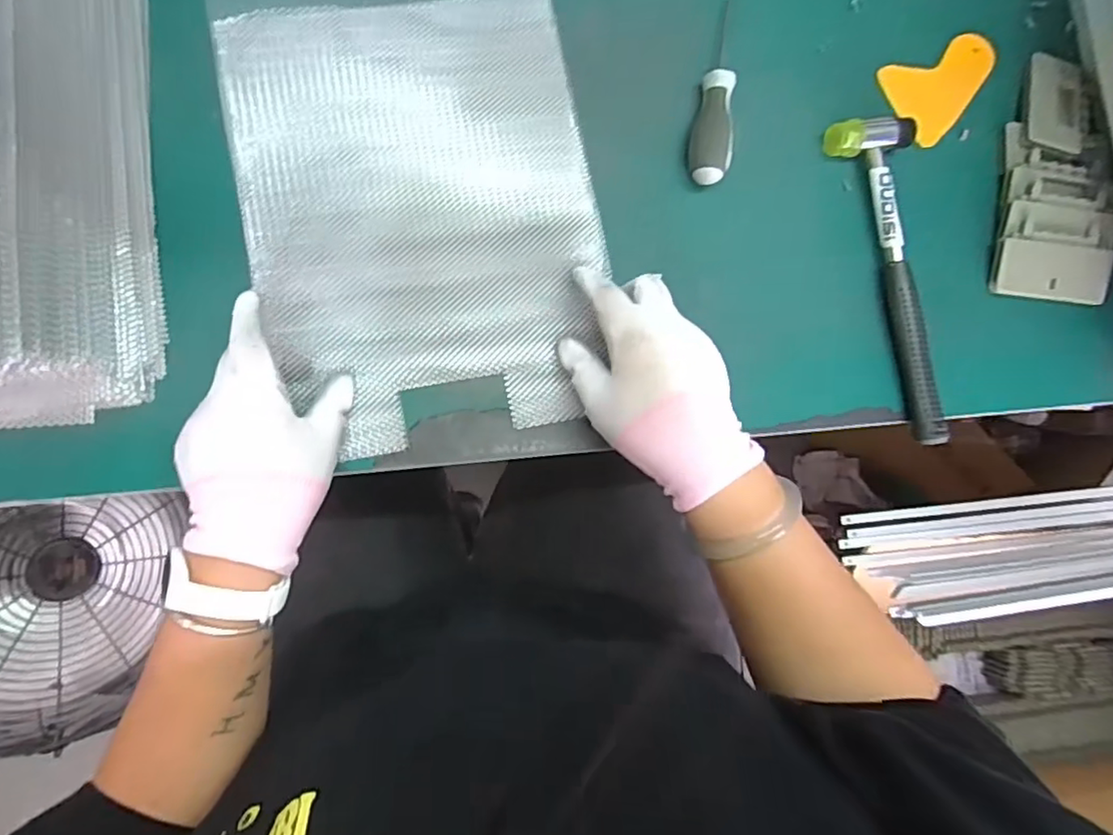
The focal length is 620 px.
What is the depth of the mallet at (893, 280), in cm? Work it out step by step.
Endpoints: (882, 116), (919, 443)
Physical size ≈ 24.3 cm
Size in the image = √((919 - 882)² + (443 - 116)²) = 329 px
Depth = focal length × physical size / size in the image = 620 × 24.3 / 329 = 45.8 cm
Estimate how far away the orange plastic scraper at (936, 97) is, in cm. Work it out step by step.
Endpoints: (892, 111), (996, 53)
Physical size ≈ 9.4 cm
Size in the image = √((996 - 892)² + (111 - 53)²) = 119 px
Depth = focal length × physical size / size in the image = 620 × 9.4 / 119 = 49.0 cm
